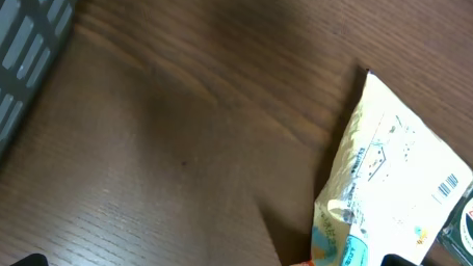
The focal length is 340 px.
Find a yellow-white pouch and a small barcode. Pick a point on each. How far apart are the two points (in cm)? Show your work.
Yellow-white pouch: pixel (400, 176), depth ≈ 24.8 cm
Small barcode: pixel (447, 186), depth ≈ 26.3 cm
Offset across the image ≈ 4.7 cm
Depth offset = 26.3 - 24.8 = 1.5 cm
Distance = √(offset across the image² + depth offset²) = √(4.7² + 1.5²) = 4.9 cm
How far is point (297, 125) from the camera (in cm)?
28.6
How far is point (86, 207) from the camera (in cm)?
25.3
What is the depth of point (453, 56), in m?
0.318
